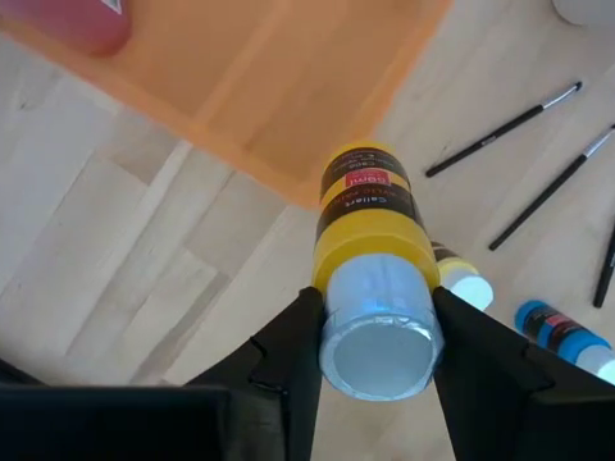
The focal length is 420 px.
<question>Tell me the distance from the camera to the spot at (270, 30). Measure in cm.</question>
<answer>30.6</answer>
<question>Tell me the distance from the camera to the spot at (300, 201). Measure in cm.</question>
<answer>32.9</answer>
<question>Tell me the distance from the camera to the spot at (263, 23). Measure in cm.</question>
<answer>30.6</answer>
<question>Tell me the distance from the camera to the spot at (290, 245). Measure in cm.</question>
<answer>33.5</answer>
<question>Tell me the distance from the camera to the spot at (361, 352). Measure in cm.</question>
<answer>8.6</answer>
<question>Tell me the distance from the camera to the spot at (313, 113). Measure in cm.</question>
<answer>31.7</answer>
